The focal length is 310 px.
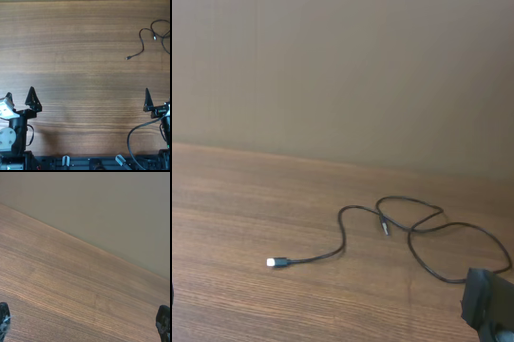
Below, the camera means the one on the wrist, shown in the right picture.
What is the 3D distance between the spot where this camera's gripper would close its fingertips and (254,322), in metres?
0.235

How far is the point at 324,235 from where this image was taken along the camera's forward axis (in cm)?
42.3

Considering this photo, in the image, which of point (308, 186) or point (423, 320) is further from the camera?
point (308, 186)

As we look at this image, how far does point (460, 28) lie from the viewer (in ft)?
1.787

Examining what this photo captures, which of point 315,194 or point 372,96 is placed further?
point 372,96

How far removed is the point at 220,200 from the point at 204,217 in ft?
0.165

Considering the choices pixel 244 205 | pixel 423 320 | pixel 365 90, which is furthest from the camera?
pixel 365 90

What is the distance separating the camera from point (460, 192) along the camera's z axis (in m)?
0.581

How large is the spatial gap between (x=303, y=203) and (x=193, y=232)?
16.7 cm

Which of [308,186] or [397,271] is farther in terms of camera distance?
[308,186]

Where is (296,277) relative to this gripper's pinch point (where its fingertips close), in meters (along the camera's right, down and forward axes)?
(-0.047, 0.086, 0.251)

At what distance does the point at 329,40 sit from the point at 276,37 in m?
0.099

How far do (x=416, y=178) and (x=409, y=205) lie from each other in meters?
0.113

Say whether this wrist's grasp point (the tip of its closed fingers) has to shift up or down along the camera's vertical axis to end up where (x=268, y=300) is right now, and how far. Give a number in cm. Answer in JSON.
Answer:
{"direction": "down", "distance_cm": 9.9}

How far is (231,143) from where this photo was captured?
0.664 meters

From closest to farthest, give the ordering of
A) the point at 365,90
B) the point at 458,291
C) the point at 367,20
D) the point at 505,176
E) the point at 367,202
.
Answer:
the point at 458,291 < the point at 367,202 < the point at 367,20 < the point at 365,90 < the point at 505,176

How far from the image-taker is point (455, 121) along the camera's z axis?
2.016 feet

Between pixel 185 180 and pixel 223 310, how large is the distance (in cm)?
29.7

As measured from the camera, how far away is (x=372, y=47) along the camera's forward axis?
22.26 inches

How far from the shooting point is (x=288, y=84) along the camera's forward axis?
0.603m

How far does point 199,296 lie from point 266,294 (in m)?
0.069

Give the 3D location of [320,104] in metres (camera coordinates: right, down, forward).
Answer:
(-0.046, -0.134, 0.616)

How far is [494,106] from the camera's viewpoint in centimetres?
59.6

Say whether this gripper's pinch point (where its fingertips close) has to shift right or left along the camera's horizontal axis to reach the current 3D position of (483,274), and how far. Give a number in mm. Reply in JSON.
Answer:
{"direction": "right", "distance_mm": 47}

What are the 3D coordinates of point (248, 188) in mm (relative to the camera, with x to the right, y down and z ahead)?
(-160, 30, 513)

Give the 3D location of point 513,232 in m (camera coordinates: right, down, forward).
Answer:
(0.256, 0.094, 0.479)

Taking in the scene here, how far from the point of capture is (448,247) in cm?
42.8
